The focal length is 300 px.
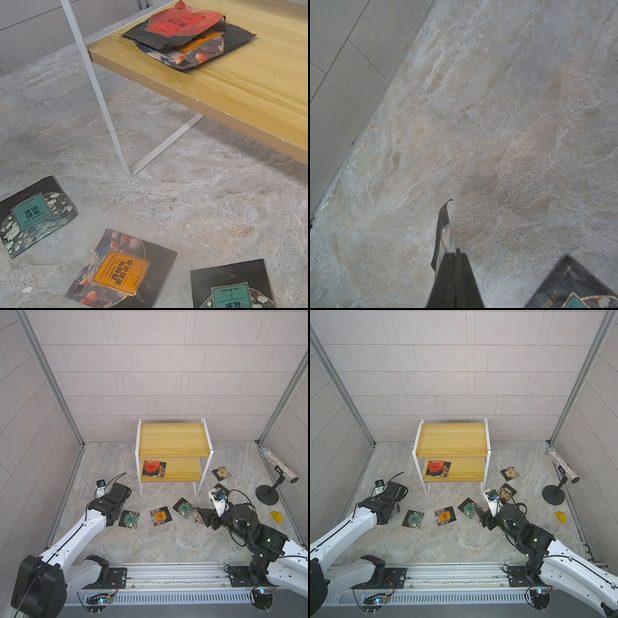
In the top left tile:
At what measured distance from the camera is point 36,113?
0.60 m

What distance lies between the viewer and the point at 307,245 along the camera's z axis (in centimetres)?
29.7

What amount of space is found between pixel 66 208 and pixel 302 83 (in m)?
0.32

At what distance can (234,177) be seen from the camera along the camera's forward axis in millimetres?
393

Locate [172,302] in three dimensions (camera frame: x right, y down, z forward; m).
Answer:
(0.019, 0.140, 0.297)

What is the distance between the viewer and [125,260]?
0.35 metres

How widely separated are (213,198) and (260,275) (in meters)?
0.11

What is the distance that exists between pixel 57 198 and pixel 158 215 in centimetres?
13.9

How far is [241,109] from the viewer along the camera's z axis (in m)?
0.22

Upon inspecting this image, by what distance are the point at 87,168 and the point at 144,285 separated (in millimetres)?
199

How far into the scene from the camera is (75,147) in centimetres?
50.9

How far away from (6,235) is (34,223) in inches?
1.21

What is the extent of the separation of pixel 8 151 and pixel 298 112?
0.45m

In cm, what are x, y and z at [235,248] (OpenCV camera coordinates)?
(8.9, 9.9, 32.0)

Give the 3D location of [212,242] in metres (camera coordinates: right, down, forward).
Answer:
(0.067, 0.095, 0.332)

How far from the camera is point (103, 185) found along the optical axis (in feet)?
1.44

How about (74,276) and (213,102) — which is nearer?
(213,102)

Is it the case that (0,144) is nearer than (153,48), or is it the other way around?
(153,48)

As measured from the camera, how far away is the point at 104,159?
476mm

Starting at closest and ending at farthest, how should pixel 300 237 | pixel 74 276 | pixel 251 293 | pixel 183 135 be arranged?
1. pixel 251 293
2. pixel 300 237
3. pixel 74 276
4. pixel 183 135

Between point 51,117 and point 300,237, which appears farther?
point 51,117

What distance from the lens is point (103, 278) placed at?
1.107ft

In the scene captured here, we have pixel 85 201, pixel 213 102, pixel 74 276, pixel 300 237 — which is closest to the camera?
pixel 213 102
